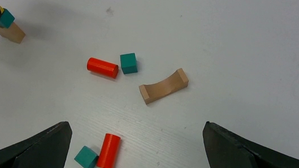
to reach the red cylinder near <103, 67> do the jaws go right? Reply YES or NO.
NO
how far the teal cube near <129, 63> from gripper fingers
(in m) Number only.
0.228
